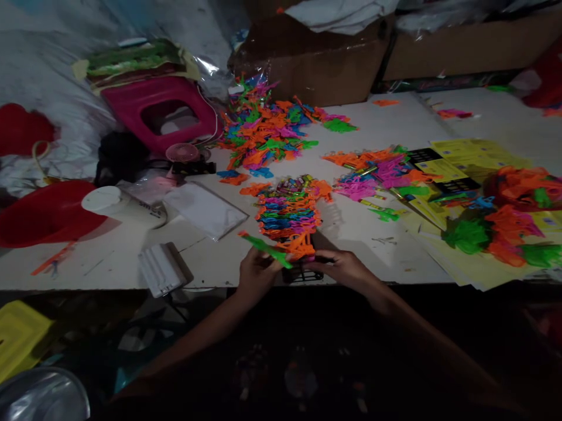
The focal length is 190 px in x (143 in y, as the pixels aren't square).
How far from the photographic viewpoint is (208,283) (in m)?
0.415

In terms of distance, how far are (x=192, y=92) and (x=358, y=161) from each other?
0.564 m

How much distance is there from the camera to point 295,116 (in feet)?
2.115

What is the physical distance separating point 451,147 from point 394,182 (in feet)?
0.904

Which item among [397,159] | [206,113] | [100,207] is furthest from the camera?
[206,113]

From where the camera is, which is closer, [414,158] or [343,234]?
[343,234]

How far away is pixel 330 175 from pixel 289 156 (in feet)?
0.550

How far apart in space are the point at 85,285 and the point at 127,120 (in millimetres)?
616

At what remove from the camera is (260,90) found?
616mm

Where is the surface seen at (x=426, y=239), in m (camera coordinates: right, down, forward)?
(0.322, 0.085, 0.414)

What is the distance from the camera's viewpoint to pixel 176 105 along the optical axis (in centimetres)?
92.2

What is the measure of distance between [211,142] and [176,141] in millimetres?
119

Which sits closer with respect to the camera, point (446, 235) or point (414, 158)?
point (446, 235)

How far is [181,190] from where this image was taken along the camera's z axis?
56.1 cm

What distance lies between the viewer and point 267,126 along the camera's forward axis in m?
0.614

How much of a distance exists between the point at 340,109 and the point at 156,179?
747mm

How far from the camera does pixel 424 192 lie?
0.473m

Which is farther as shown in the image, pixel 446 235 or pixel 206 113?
pixel 206 113

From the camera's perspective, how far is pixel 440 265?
0.378 metres

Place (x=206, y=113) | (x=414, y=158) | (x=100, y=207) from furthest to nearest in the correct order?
(x=206, y=113) > (x=414, y=158) > (x=100, y=207)

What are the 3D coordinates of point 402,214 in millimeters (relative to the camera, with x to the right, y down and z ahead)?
(294, 13, 452)

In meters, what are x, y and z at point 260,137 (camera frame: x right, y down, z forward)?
(-0.070, -0.319, 0.615)

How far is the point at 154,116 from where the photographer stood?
87.4 centimetres
